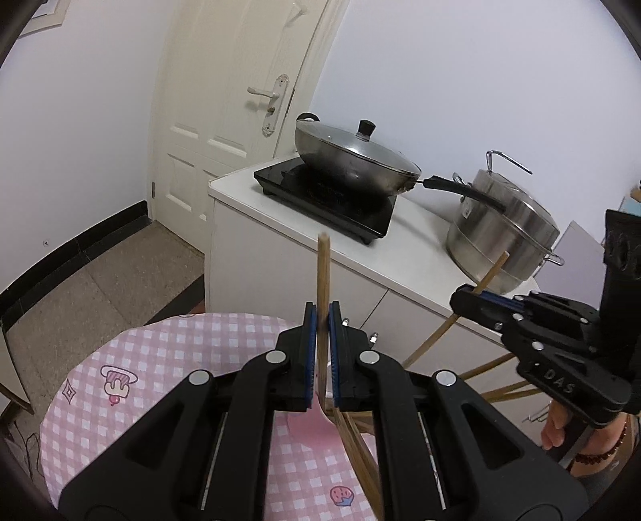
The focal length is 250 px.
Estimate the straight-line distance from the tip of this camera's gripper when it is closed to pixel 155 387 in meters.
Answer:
0.242

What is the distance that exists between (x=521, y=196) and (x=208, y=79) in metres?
1.223

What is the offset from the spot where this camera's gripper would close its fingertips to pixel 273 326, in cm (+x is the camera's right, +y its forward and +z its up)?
(-7.0, 20.6, -7.9)

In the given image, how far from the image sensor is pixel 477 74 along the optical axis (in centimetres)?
52.0

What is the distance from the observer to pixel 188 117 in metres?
0.964

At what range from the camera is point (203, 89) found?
87.1 centimetres

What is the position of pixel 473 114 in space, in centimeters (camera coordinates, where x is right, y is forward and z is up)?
(47.4, 59.2, 41.6)

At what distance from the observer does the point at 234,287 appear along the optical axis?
0.557 meters

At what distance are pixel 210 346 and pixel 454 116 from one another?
847 mm

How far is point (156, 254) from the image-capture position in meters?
1.195

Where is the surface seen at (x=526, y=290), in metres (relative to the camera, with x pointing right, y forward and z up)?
(0.669, 0.599, -0.143)

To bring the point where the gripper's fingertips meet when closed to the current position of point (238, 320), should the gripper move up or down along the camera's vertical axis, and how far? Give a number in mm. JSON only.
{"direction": "down", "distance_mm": 68}

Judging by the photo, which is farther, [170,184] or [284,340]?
[170,184]

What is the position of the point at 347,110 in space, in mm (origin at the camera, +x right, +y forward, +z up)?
(84, 740, 456)

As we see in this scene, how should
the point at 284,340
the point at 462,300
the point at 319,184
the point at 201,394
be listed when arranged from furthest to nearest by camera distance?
the point at 319,184, the point at 462,300, the point at 284,340, the point at 201,394

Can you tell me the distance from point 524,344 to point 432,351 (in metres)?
0.410

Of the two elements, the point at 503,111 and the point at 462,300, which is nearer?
the point at 462,300

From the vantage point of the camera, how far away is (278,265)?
47.8 centimetres

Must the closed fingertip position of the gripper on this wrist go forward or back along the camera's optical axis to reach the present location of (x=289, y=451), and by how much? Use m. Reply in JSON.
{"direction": "forward", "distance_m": 0.072}

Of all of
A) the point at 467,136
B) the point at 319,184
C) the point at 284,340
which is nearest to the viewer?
the point at 284,340

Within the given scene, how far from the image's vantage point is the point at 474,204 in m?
0.486

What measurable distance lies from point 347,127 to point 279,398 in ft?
2.756

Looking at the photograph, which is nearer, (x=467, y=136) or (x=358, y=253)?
(x=358, y=253)

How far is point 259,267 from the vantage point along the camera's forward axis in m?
0.498

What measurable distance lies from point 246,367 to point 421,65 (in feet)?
2.828

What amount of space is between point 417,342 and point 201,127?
3.903ft

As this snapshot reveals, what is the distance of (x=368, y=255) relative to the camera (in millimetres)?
442
